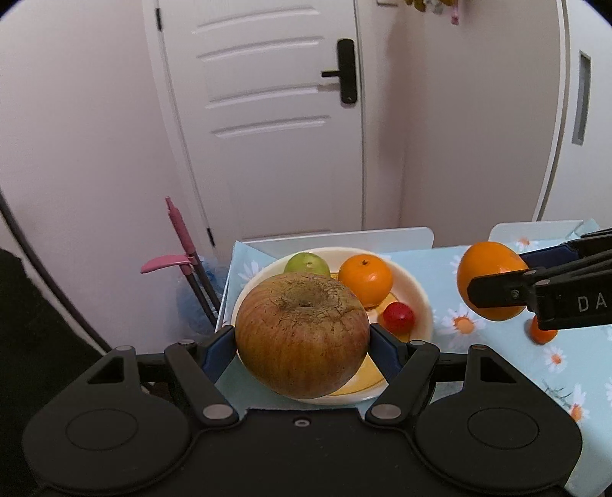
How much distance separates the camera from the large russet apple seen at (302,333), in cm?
Approximately 12 cm.
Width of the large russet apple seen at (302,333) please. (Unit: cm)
About 6 cm, judging by the image.
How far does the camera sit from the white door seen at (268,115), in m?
About 1.04 m.
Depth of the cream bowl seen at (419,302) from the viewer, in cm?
28 cm from the camera.
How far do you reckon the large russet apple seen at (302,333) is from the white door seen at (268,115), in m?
I get 1.13 m.
